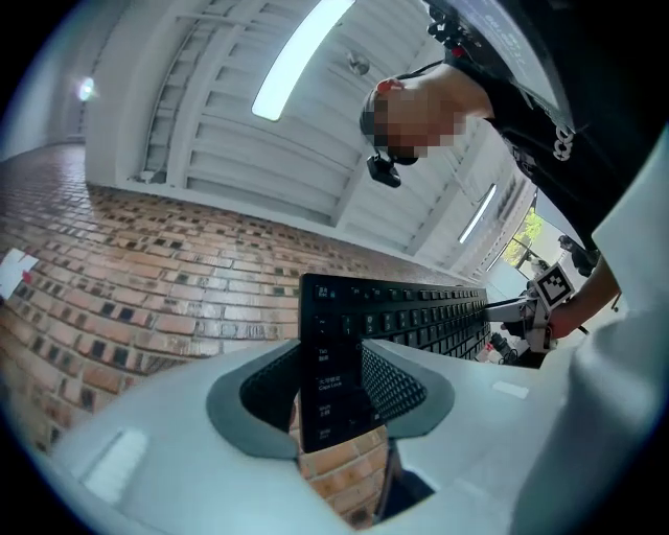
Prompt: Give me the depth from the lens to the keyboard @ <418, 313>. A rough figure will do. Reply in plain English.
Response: The keyboard @ <418, 313> sits about 13 cm away.

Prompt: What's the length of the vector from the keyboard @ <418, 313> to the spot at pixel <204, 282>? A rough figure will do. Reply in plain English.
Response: My estimate is 61 cm.

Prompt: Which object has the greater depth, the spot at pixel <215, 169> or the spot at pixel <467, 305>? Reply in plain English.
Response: Probably the spot at pixel <215, 169>.

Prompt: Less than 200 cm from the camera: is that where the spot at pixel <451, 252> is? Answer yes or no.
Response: No.

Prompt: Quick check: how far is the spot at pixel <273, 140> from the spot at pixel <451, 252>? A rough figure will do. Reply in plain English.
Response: About 386 cm apart.

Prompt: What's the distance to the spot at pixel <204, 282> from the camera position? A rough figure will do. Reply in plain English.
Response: The depth is 45 cm.

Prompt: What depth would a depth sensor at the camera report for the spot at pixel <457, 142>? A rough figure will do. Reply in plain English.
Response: Looks like 159 cm.

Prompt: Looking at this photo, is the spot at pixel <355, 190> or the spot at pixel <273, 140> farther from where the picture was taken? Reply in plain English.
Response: The spot at pixel <355, 190>, by depth.

